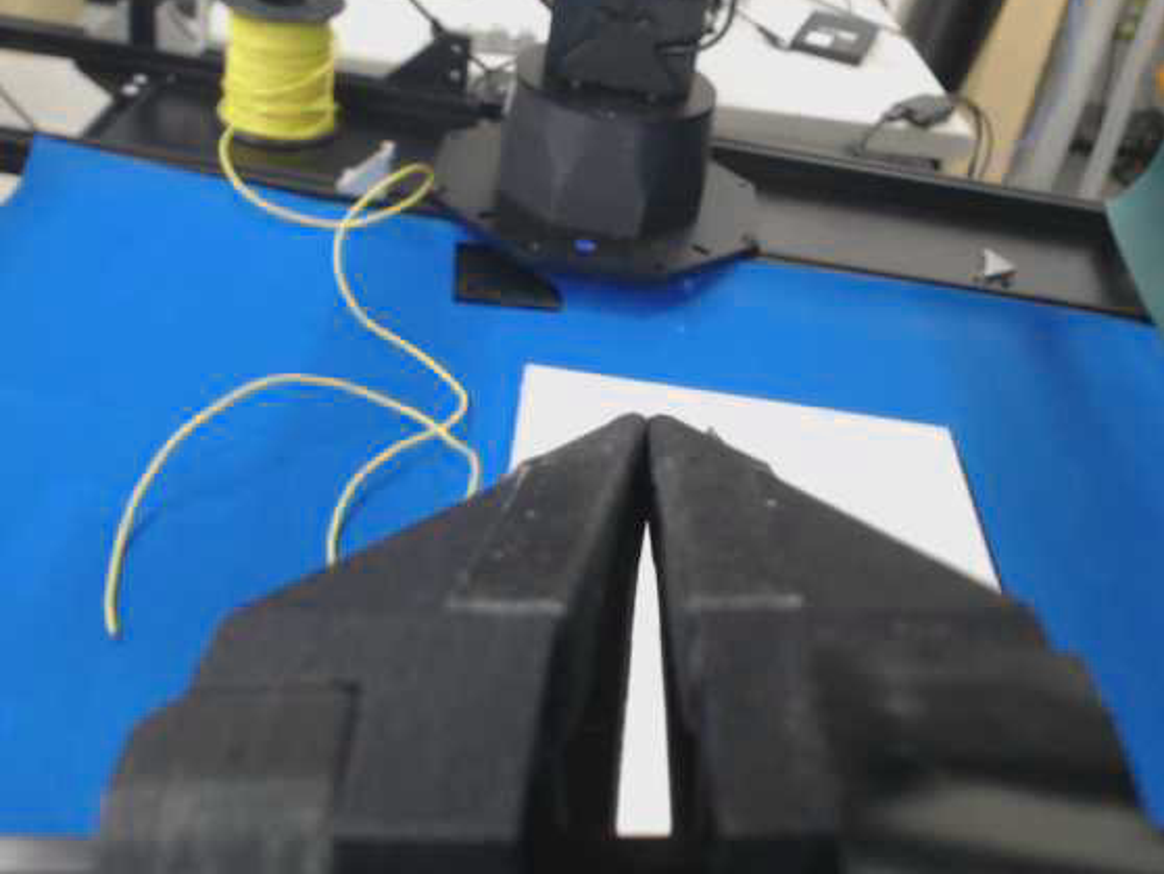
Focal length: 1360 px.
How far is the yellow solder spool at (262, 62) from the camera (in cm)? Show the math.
Actual span ≈ 5.7 cm
Edges: (223, 61), (333, 65)
Span in pixels = sqrt((333 - 223)^2 + (65 - 61)^2) = 110 px
Distance = focal length * actual span / span in pixels = 1360 * 5.7 / 110 = 70.5 cm
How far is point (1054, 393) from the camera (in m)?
0.66
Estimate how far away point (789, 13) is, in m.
1.23
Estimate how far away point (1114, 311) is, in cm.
72.8
